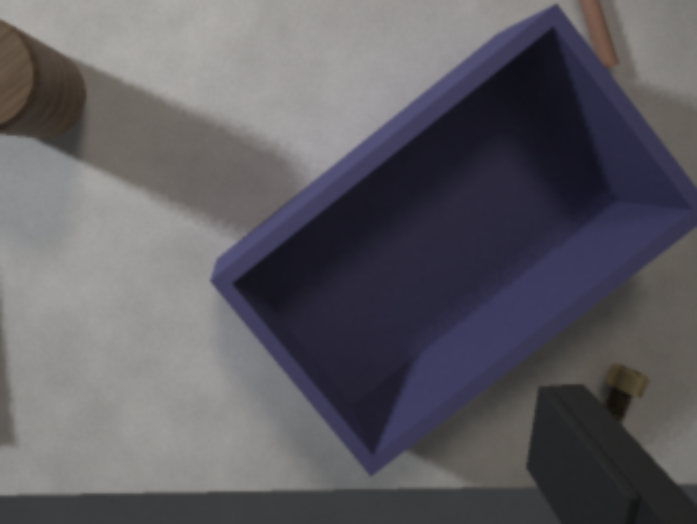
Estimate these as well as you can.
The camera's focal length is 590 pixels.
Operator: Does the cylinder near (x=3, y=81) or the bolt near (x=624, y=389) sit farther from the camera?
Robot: The bolt.
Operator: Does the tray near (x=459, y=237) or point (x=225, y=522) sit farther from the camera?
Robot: Point (x=225, y=522).
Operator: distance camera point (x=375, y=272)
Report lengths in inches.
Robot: 9.0 in.
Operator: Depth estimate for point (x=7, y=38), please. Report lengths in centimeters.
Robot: 14.9 cm.
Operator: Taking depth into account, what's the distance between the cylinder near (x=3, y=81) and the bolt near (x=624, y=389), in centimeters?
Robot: 23.7 cm.
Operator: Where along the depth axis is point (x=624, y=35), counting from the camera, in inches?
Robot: 9.2 in.
